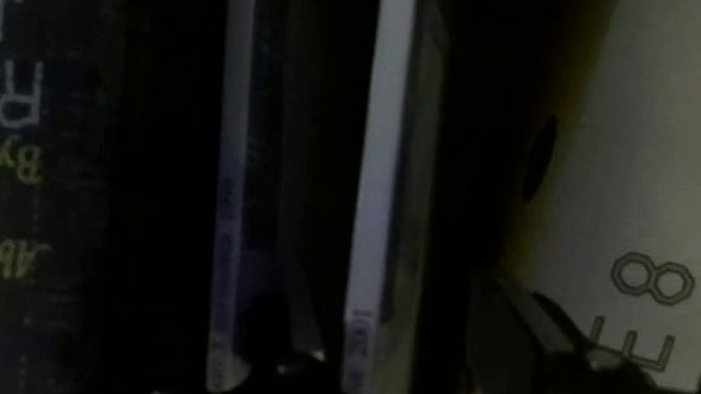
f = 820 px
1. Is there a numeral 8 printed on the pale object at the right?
Yes, an 8 is printed on the pale object at the right.
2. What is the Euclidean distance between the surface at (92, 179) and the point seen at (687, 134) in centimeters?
11.3
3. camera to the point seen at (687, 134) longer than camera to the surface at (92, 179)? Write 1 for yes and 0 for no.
1
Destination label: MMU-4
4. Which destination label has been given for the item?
The destination label is MMU-4.
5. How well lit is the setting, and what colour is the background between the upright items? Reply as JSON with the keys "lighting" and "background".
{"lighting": "dim", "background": "black"}
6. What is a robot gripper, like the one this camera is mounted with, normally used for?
Grasping and moving objects.
